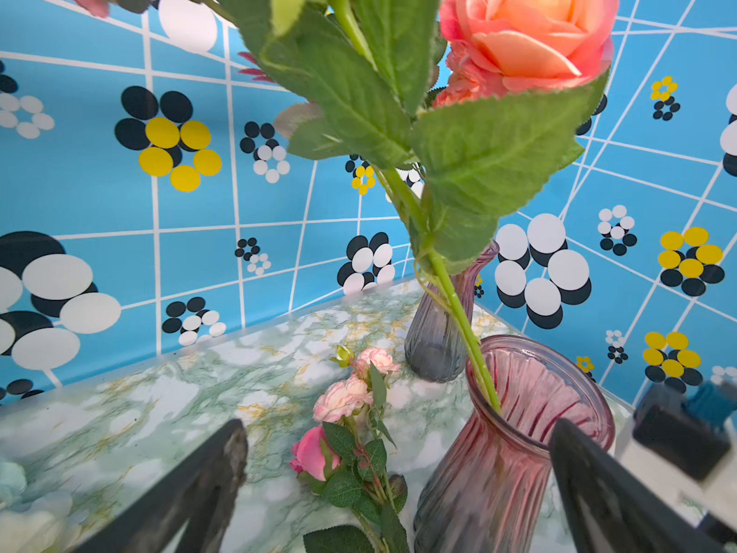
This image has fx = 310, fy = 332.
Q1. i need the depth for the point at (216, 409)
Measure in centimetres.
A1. About 42.2 centimetres.

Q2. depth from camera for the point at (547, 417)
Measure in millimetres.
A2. It's roughly 237 millimetres from the lens.

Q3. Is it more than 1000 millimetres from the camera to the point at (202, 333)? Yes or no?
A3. No

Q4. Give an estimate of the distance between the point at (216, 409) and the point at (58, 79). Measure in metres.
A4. I get 0.376 metres.

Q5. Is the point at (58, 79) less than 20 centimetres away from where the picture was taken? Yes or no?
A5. No

